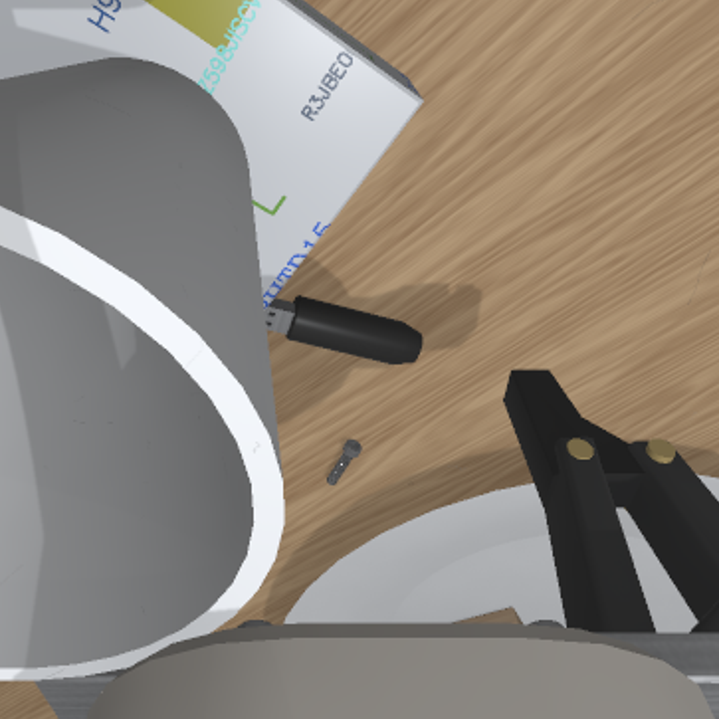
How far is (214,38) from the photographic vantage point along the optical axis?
0.341ft

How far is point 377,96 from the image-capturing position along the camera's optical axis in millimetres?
114

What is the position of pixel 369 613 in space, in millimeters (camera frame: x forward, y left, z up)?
(268, -2, -109)

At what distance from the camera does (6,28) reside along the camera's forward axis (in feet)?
0.324

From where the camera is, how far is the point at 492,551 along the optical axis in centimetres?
25.3

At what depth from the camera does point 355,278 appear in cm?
16.9

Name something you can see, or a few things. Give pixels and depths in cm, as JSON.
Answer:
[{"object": "bolt", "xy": [345, 460], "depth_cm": 21.1}, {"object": "plug", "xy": [343, 329], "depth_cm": 16.6}, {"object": "cup", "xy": [4, 387], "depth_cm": 9.7}, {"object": "box", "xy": [177, 10], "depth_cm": 10.0}]

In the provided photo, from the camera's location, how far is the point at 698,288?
181mm

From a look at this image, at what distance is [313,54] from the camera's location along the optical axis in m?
0.108

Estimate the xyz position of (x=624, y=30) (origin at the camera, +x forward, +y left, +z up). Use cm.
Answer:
(13.2, -6.1, 7.7)

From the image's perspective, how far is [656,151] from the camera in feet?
0.498
